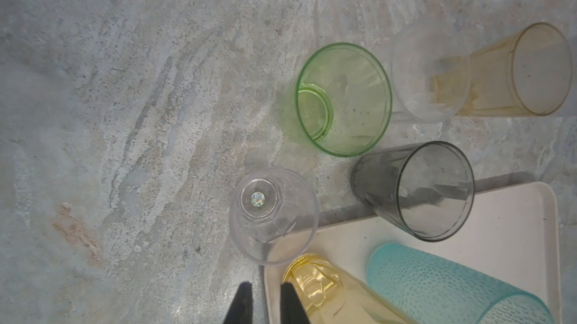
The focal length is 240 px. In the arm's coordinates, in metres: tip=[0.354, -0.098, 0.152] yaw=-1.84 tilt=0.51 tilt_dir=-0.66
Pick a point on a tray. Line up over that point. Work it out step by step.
Tray: pixel (504, 243)
Spot straight below the gripper: (239, 212)
Offset right in the image ≈ 0.326 m
Offset up in the image ≈ -0.052 m
Image right, in the arm's axes = (cos(yaw), sin(yaw)) = (cos(-1.84), sin(-1.84)) = (-0.266, -0.964)
Image up, in the arm's axes = (-sin(yaw), cos(yaw)) = (0.964, -0.266)
Move = offset right × image right + offset up × image up = 0.326 × (-0.266, -0.964) + (-0.052) × (0.964, -0.266) = (-0.137, -0.300) m
Goal = tip + move = (0.354, -0.098) + (-0.137, -0.300) = (0.217, -0.398) m
Distance to move = √((-0.137)² + (-0.300)²) = 0.330 m
Lined up to begin with (within 0.02 m)? 0.330 ≥ 0.02, so no
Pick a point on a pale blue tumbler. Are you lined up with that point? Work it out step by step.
Pale blue tumbler: pixel (492, 320)
Spot straight below the gripper: (239, 212)
Offset right in the image ≈ 0.144 m
Offset up in the image ≈ -0.044 m
Image right, in the arm's axes = (cos(yaw), sin(yaw)) = (cos(-1.84), sin(-1.84)) = (-0.266, -0.964)
Image up, in the arm's axes = (-sin(yaw), cos(yaw)) = (0.964, -0.266)
Move = offset right × image right + offset up × image up = 0.144 × (-0.266, -0.964) + (-0.044) × (0.964, -0.266) = (-0.081, -0.127) m
Goal = tip + move = (0.354, -0.098) + (-0.081, -0.127) = (0.273, -0.225) m
Distance to move = √((-0.081)² + (-0.127)²) = 0.151 m
Lined up (within 0.02 m)? 0.151 ≥ 0.02, so no
